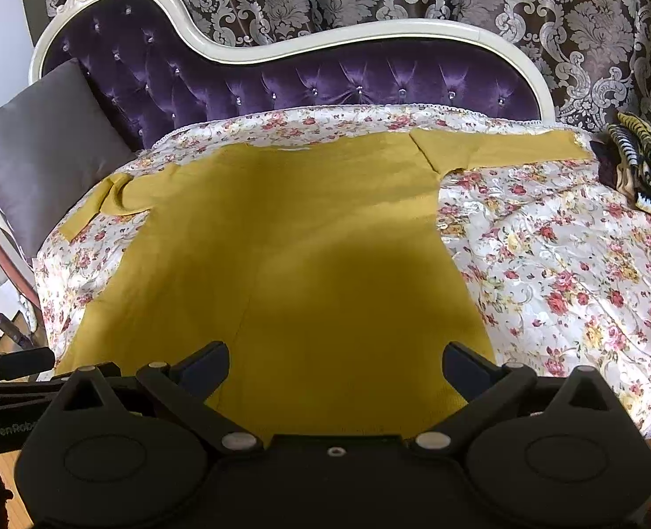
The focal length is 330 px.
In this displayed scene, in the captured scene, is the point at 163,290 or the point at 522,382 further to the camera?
the point at 163,290

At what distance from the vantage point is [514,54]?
0.447 m

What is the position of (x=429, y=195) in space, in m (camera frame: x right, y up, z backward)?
(0.112, 0.074, -0.336)

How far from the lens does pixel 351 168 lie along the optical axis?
1.409ft

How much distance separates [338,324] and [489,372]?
0.526ft

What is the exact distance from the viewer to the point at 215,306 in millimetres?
286

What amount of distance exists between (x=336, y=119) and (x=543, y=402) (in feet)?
1.926

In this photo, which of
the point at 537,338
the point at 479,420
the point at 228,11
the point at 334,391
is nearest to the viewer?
the point at 479,420

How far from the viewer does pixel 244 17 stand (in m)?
0.568

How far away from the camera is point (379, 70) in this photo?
535mm

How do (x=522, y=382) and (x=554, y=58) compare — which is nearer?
(x=522, y=382)

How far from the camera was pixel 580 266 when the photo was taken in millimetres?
274

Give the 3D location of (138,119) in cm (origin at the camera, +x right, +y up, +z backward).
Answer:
(-48.4, 37.5, -68.9)

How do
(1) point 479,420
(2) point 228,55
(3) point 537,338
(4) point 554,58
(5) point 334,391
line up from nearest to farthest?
(1) point 479,420 < (5) point 334,391 < (3) point 537,338 < (4) point 554,58 < (2) point 228,55

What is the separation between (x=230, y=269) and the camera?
0.322 meters

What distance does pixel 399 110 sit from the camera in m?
0.539

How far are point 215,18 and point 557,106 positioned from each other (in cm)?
76.7

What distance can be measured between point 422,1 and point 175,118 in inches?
24.39

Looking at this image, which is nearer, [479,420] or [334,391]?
[479,420]

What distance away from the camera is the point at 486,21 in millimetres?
435

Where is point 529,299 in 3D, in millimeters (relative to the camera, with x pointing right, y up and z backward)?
(189, -32, -262)

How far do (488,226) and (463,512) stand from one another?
0.345 m

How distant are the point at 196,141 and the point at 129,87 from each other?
11.18 inches
